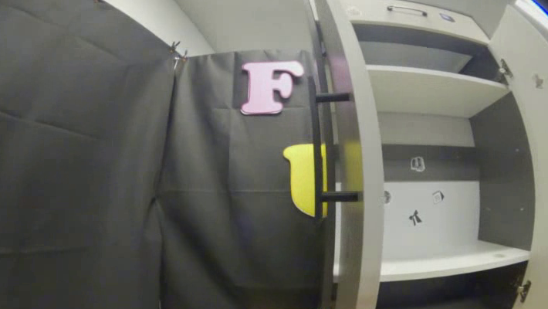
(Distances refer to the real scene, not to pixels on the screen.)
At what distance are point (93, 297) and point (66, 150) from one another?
1.891ft

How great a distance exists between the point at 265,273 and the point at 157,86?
1.129 m

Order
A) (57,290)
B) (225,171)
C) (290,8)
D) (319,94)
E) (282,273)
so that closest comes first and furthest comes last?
(319,94) < (57,290) < (282,273) < (225,171) < (290,8)

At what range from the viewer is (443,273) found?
0.344m

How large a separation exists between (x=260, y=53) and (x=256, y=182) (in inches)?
33.83

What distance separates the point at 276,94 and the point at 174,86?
22.78 inches

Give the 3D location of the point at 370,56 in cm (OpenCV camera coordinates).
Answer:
(30.9, -36.9, 69.8)

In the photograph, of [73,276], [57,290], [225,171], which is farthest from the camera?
[225,171]

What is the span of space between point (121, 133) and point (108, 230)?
43.7 centimetres

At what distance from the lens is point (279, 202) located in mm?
956

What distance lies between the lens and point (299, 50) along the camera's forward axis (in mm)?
1313

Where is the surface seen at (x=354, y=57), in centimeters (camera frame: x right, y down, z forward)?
(7.4, -10.3, 20.3)

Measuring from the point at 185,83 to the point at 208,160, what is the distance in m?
0.557

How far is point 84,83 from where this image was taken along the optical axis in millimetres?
684

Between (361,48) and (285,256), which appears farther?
(285,256)

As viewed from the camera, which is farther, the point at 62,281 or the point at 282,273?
the point at 282,273

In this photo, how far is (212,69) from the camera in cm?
127.5

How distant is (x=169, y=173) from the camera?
3.361ft

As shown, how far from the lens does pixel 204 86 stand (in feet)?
4.013

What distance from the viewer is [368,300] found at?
0.147 metres

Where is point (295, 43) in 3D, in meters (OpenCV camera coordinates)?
(0.334, -1.790, 3.168)

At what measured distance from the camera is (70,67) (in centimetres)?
61.4

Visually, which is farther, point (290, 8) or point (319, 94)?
point (290, 8)
